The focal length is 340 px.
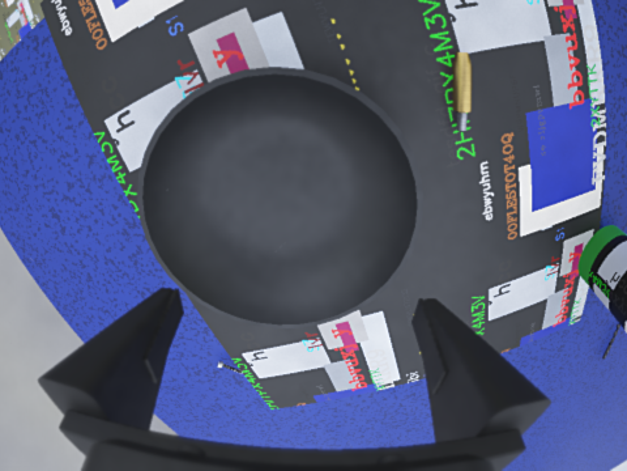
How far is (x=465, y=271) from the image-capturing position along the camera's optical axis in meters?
0.209

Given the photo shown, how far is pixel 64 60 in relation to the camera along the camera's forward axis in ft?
0.445

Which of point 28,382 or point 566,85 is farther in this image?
point 28,382

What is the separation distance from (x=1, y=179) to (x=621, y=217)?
0.473 m

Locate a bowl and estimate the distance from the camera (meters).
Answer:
(280,198), 0.178 meters

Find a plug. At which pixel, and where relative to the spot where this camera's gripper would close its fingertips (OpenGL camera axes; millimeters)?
[461,89], offset (77, 92, -45)

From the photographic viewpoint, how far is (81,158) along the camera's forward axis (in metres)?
0.167

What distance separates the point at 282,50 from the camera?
144mm

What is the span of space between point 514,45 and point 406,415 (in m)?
0.325

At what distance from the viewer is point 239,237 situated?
19.0 centimetres

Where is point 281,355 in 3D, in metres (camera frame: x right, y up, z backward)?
(-0.024, -0.092, -0.247)

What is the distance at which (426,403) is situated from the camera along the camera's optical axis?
29.1cm

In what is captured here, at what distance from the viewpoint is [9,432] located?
0.957 ft

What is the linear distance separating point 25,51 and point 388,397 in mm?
387

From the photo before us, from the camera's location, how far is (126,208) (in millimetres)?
185

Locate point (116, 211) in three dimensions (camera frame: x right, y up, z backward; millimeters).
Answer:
(-122, 15, -186)

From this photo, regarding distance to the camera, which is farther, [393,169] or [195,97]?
[393,169]

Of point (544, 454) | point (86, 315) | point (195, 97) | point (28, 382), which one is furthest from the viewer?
point (544, 454)

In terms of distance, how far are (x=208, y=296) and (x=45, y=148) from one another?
14.4cm
